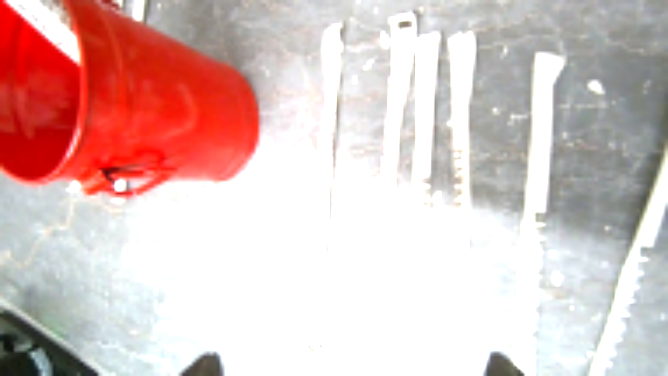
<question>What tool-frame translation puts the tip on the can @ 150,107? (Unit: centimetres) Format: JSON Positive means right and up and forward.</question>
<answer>{"right_cm": -11, "up_cm": 7, "forward_cm": 9}</answer>
